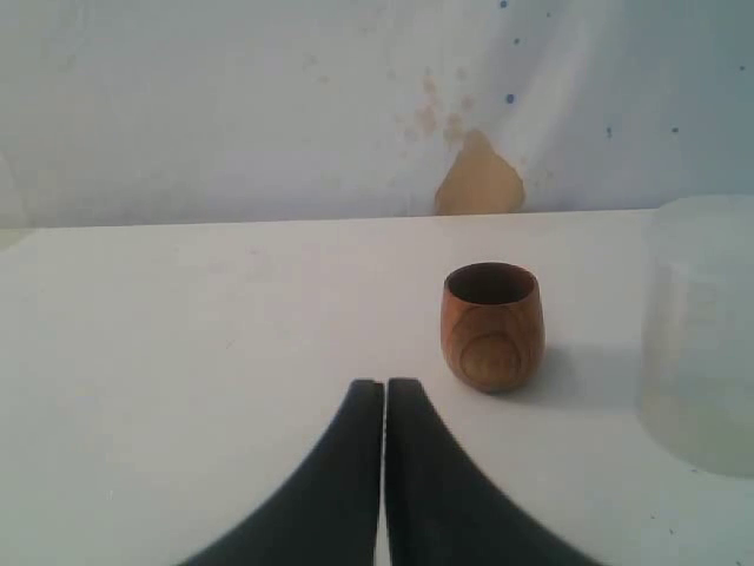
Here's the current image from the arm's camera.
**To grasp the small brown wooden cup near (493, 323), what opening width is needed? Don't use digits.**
Seventy-one millimetres

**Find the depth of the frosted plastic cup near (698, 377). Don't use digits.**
Four hundred seventeen millimetres

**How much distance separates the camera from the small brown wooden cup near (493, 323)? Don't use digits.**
Three hundred eighty-eight millimetres

